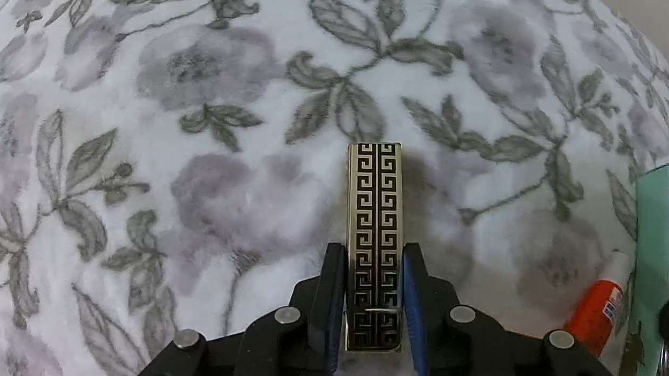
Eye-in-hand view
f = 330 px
Question: If I push the orange glue tube at pixel (x=592, y=322) from its right side, will it move toward the centre or away from the centre of the photo? Return JSON.
Answer: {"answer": "toward the centre"}

Question: Does nudging the orange glue tube at pixel (x=592, y=322) toward the right edge of the picture mean closing in on the gold patterned bar at pixel (x=375, y=220) sideways? Return JSON.
Answer: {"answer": "no"}

